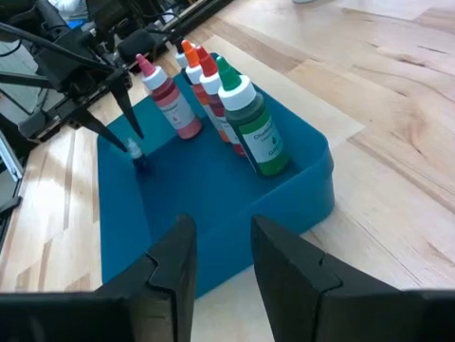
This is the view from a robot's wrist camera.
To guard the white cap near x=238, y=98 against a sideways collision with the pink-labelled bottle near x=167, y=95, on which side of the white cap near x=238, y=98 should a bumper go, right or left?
Left.

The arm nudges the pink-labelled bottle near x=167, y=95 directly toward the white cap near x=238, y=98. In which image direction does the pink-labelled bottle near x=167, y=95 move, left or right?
Right.

